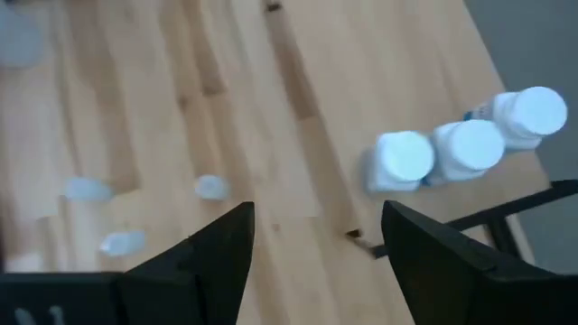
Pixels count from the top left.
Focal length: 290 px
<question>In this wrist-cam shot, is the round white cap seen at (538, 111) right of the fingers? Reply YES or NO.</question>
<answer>YES</answer>
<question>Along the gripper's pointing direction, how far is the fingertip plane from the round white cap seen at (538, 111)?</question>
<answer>About 13 centimeters</answer>
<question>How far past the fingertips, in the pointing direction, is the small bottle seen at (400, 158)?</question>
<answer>About 12 centimeters</answer>
